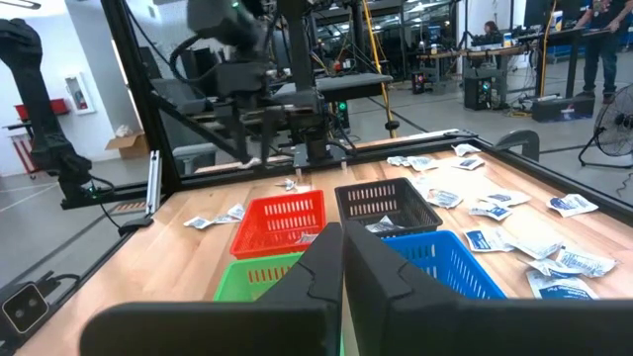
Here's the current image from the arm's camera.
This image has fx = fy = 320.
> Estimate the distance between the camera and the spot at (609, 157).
6.9 ft
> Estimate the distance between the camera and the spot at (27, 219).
8.6 ft
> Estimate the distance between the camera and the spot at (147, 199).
2.2 ft
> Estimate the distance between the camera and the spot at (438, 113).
11.4 ft
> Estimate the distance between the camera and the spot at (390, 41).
12.9 ft
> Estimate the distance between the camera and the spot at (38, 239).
7.2 ft
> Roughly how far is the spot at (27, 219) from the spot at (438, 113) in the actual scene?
13.0 ft
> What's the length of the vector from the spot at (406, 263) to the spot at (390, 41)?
14.2 ft
